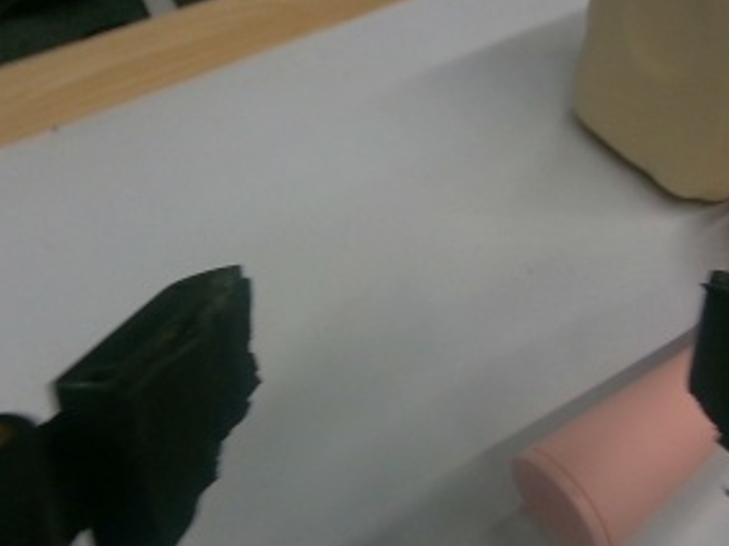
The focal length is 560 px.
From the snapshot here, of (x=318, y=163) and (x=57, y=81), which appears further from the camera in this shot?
(x=57, y=81)

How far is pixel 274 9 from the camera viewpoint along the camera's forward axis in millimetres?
336

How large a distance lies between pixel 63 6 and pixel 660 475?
1762 mm

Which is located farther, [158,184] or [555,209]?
[158,184]

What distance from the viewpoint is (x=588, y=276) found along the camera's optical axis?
0.630ft

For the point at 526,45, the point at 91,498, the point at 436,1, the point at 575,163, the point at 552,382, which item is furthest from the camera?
the point at 436,1

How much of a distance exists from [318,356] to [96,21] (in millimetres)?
1557

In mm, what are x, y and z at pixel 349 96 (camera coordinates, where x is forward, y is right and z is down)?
(259, -6, -81)

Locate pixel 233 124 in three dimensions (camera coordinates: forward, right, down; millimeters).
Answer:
(256, -57, -66)

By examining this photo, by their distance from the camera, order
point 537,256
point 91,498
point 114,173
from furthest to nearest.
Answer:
point 114,173
point 537,256
point 91,498

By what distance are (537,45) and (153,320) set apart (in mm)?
250

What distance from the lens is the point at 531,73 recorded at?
0.257 meters

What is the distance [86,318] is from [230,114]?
10.9cm

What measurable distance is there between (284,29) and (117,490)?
0.992 feet

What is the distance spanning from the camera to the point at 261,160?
0.790 ft

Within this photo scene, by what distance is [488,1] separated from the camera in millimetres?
293

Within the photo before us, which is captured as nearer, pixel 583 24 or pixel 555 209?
pixel 555 209

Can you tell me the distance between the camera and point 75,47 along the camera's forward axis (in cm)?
33.5

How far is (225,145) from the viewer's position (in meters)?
0.248

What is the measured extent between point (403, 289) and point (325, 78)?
0.125 m

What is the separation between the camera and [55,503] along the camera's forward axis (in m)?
0.059

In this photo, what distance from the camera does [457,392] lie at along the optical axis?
0.570 ft

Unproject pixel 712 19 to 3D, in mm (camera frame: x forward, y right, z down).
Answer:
(153, 101, -74)
